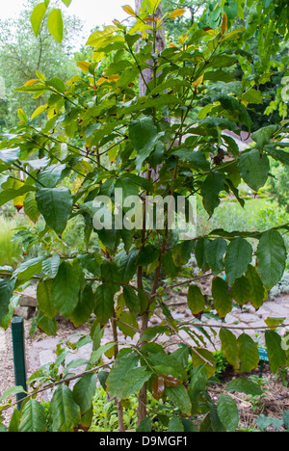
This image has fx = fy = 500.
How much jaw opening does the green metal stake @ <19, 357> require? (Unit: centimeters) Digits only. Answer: 4.8
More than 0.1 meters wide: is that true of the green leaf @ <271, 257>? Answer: no
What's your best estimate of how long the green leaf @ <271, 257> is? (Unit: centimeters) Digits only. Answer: 14.0
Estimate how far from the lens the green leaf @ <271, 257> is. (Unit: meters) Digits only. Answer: 1.209
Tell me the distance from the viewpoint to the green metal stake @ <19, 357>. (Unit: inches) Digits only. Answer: 88.7
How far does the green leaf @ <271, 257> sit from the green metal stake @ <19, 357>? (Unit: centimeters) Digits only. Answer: 145.6
